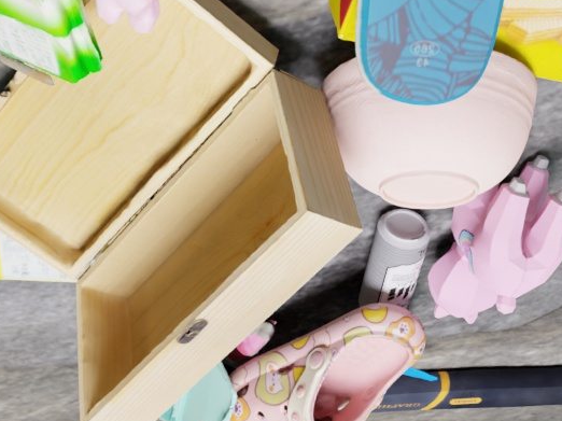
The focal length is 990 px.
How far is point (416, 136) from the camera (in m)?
0.633
